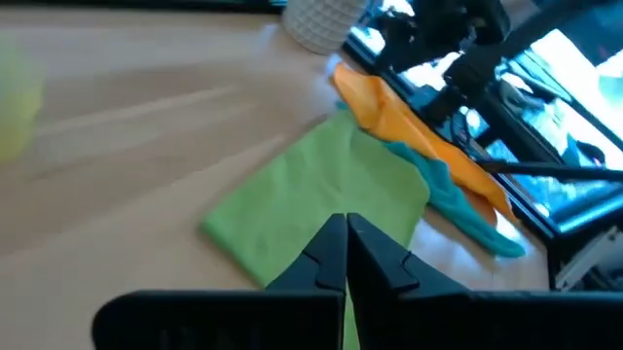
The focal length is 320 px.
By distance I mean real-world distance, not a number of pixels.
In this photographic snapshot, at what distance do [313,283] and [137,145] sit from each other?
11.22 inches

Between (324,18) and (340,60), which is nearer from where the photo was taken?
(324,18)

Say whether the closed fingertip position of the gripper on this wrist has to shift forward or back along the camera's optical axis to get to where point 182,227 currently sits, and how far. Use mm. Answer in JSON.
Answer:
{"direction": "forward", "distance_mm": 156}

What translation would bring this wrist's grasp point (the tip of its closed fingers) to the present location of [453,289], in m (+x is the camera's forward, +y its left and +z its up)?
(-0.051, -0.016, -0.002)

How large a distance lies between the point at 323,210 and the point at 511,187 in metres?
0.49

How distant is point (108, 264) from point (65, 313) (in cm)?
3.7

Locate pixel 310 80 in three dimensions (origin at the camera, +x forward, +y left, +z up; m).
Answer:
(0.539, 0.008, 0.169)

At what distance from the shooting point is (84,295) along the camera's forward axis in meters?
0.20

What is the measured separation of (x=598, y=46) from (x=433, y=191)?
39.29 inches

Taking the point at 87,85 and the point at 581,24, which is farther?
the point at 581,24

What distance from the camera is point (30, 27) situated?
0.996 ft

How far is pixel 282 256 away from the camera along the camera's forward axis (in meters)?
0.30

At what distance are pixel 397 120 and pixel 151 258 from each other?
42.5cm

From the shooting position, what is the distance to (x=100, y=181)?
253mm

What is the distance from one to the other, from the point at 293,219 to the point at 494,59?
19.47 inches

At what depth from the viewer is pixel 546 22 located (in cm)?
54.4

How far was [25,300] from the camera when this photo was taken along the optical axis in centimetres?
18.8

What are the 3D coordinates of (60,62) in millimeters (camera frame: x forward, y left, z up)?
(298, 243, 111)

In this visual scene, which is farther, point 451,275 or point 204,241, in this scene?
point 451,275

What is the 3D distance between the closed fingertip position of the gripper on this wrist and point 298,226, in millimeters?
226

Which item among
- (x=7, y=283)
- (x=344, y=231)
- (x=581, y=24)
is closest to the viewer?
(x=344, y=231)

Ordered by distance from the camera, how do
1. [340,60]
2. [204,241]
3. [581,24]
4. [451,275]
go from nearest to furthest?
[204,241] → [451,275] → [340,60] → [581,24]

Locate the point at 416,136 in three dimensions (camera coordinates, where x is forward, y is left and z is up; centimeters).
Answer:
(53.1, -17.2, 7.1)

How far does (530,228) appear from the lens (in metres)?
0.64

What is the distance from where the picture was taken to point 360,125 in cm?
50.4

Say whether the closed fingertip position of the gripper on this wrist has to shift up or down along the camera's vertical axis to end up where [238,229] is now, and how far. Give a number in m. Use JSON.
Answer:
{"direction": "down", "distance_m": 0.028}

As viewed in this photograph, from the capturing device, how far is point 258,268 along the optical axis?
11.00 inches
